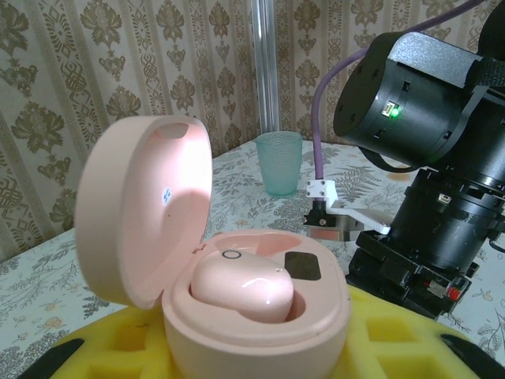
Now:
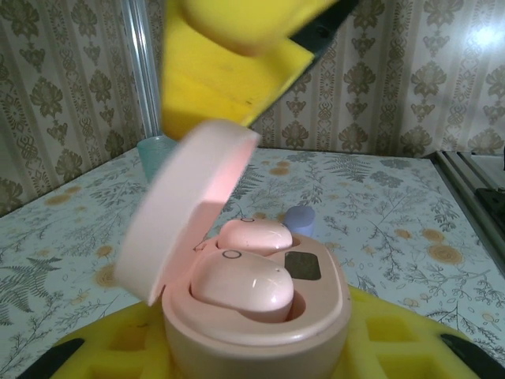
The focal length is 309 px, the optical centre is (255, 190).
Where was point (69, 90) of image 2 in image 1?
[201, 86]
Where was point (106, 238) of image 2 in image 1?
[221, 225]
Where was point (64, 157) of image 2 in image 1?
hidden
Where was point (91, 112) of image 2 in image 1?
[216, 106]
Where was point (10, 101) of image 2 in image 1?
[156, 96]
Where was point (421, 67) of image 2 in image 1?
out of view
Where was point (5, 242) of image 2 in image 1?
hidden
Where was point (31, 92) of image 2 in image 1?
[172, 88]
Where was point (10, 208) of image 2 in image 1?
hidden
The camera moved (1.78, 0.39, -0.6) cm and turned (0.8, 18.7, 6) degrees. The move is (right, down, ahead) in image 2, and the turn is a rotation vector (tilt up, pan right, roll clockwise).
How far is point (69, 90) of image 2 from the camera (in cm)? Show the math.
In image 1: (201, 86)
Lens distortion: small
Without the rotation = (201, 86) rotated by (-0.8, -18.7, -6) degrees = (75, 91)
Shift in x = 75 - 69 = 6 px, too small to triangulate
Estimated depth ≈ 61.2 cm
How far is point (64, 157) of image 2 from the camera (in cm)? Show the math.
In image 1: hidden, so can't triangulate
Estimated depth ≈ 61.3 cm
